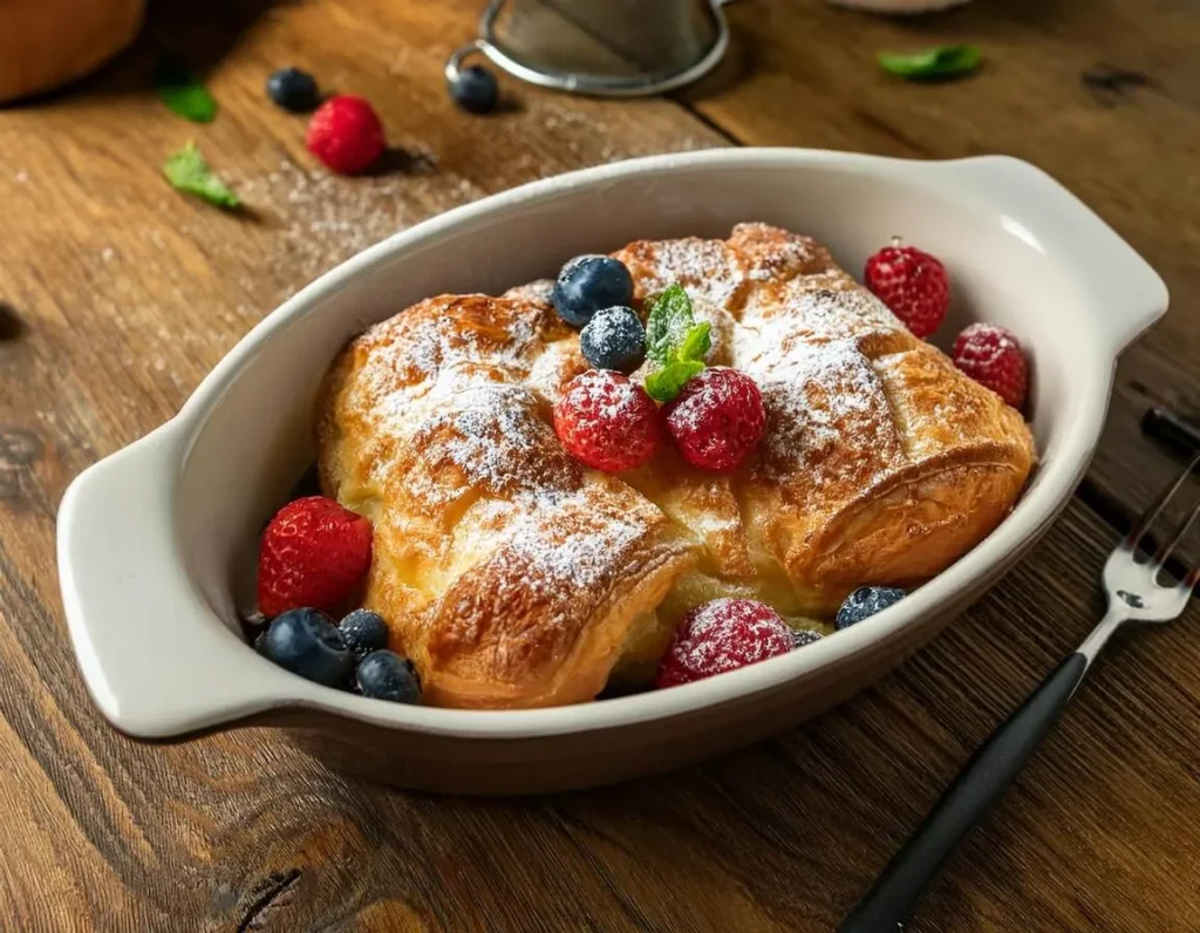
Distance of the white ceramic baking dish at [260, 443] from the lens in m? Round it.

0.38

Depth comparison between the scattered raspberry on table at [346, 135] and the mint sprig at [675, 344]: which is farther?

scattered raspberry on table

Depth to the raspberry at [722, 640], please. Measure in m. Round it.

0.34

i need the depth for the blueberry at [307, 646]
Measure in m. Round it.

0.33

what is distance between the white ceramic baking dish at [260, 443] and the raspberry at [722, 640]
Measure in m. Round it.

0.10

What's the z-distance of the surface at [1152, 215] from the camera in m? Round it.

0.51

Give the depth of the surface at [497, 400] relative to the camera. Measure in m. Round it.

0.37

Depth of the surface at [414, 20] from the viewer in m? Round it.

0.57

